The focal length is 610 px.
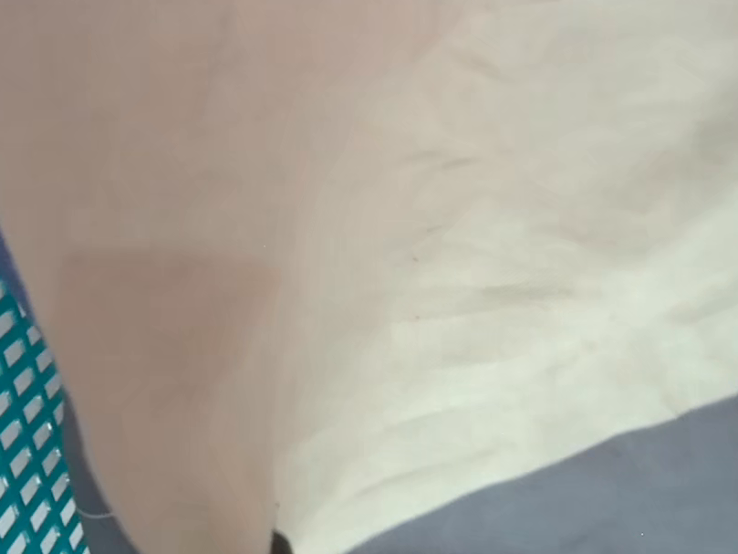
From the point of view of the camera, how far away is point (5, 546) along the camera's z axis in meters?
0.183

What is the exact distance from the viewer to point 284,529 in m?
0.175

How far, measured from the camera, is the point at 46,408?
20.7 centimetres

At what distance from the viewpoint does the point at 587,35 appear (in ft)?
0.361

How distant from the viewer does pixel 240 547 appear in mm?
88

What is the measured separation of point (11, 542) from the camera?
0.188 metres

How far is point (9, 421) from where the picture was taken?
187mm

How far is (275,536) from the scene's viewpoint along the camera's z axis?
0.092 metres
